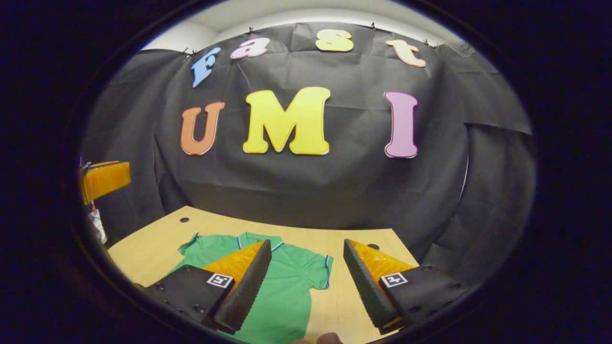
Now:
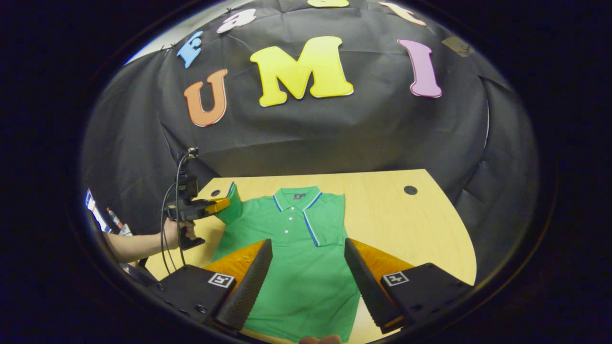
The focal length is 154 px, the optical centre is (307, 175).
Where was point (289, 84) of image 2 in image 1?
[272, 134]
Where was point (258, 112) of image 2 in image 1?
[239, 155]
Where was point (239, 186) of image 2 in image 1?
[208, 220]
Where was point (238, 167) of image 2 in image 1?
[211, 203]
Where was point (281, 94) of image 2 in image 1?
[263, 143]
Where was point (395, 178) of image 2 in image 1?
[359, 236]
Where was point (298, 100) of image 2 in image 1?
[277, 153]
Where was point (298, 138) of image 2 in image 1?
[269, 189]
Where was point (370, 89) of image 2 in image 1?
[345, 149]
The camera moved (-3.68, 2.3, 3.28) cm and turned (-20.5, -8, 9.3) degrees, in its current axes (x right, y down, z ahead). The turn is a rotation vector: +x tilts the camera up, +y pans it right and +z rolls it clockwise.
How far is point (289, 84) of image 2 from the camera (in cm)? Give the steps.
In image 1: (272, 134)
Lens distortion: too large to triangulate
Depth ≈ 45.8 cm
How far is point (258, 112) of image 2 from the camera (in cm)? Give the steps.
In image 1: (239, 155)
Lens distortion: too large to triangulate
Depth ≈ 53.6 cm
